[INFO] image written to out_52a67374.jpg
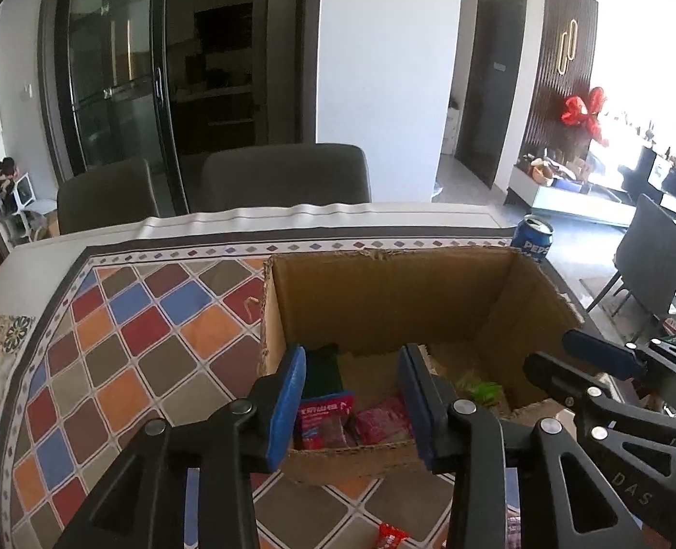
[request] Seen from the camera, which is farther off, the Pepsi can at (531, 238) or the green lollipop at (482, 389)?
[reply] It's the Pepsi can.
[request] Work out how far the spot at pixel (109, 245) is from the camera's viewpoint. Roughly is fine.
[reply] The depth is 20 inches.
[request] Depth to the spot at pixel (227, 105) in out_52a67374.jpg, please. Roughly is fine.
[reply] The depth is 103 inches.
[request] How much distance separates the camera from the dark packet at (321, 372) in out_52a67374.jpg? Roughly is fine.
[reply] Approximately 11 inches.
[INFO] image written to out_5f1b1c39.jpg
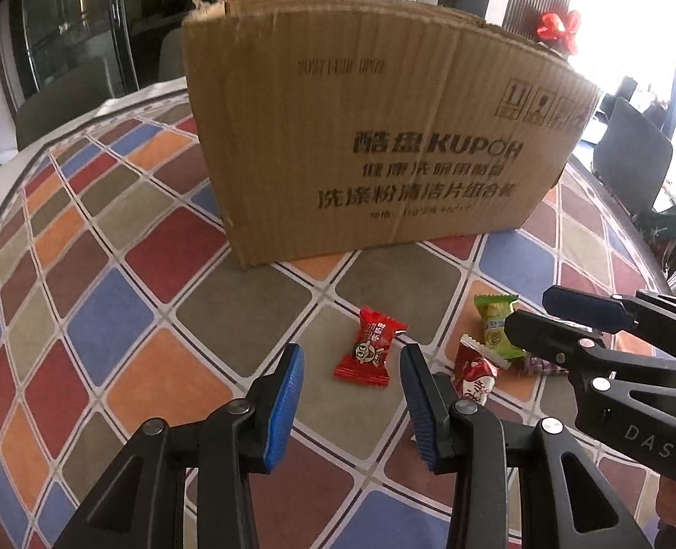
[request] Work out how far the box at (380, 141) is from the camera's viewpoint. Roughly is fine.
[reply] I'd say 5 inches.
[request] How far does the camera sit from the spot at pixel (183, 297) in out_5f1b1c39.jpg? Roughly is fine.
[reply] It's roughly 7 inches from the lens.
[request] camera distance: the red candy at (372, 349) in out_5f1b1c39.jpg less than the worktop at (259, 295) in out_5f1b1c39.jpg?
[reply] yes
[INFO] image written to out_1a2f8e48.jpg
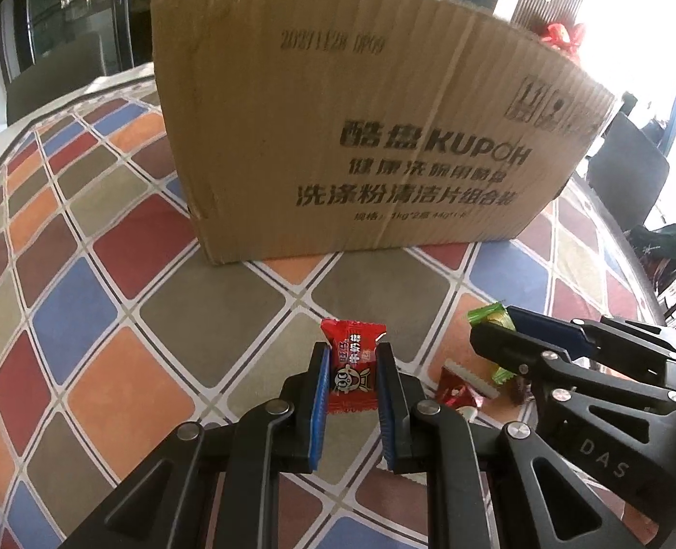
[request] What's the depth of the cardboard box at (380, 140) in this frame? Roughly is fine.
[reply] It's about 4 inches away.
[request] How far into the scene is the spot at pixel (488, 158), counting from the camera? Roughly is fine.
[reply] Somewhere near 5 inches.
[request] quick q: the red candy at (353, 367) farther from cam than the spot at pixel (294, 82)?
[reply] yes
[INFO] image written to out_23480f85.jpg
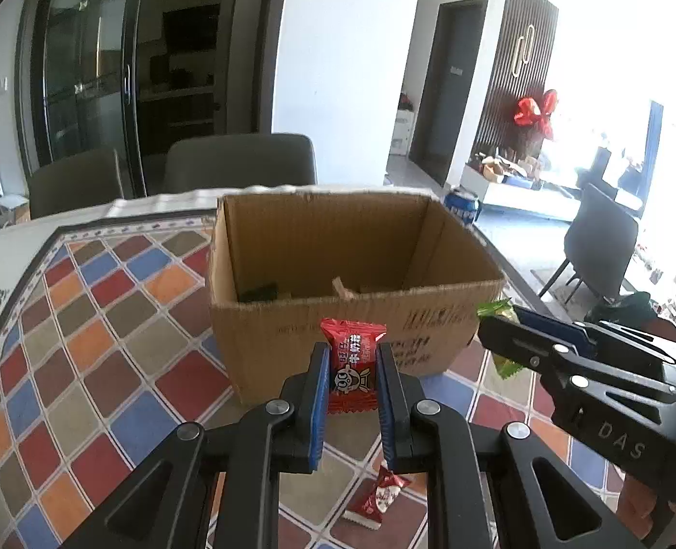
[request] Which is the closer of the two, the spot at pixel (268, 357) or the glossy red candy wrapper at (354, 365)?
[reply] The glossy red candy wrapper at (354, 365) is the nearer one.
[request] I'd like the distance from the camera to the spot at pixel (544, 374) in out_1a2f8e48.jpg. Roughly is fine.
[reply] I'd say 4 inches.
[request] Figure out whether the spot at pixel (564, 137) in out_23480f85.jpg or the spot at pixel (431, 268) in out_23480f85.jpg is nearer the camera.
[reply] The spot at pixel (431, 268) in out_23480f85.jpg is closer to the camera.
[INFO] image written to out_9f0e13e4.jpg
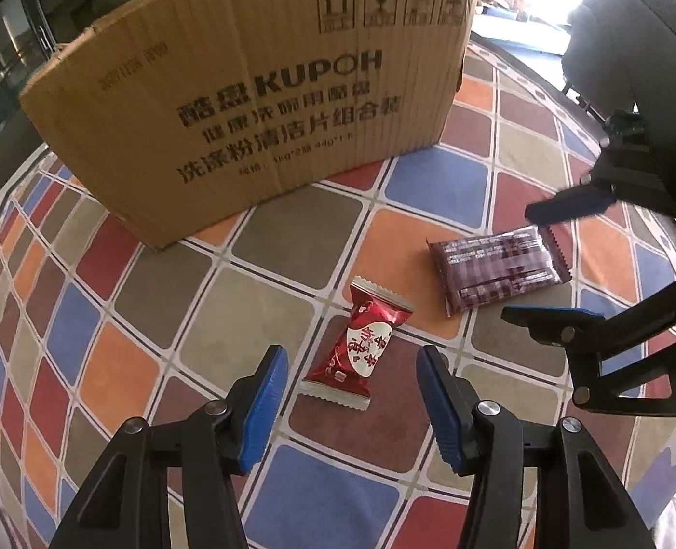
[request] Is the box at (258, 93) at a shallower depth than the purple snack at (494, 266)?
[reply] yes
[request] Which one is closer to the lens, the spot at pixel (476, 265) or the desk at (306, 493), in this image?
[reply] The desk at (306, 493), I think.
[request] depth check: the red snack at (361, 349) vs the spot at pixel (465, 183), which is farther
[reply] The spot at pixel (465, 183) is further away.
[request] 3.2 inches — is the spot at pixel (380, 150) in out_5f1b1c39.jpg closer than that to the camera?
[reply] no
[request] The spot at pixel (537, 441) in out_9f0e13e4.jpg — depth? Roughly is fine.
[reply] I'd estimate 2 inches.
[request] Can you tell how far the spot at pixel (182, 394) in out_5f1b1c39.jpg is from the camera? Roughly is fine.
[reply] I'd say 6 inches.
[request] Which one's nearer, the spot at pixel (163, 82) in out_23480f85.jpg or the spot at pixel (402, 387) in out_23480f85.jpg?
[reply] Going with the spot at pixel (402, 387) in out_23480f85.jpg.
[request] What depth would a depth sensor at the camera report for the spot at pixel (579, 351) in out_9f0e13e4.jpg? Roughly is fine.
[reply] Around 3 inches.
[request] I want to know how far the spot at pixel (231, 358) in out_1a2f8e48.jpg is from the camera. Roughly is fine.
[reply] Depth: 6 inches.
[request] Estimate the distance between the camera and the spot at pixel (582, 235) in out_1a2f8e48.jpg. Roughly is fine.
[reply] Its depth is about 10 inches.
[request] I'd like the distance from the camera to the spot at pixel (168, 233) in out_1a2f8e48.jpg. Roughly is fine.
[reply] It's 7 inches away.
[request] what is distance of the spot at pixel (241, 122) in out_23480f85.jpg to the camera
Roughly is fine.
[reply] Its depth is about 53 inches.
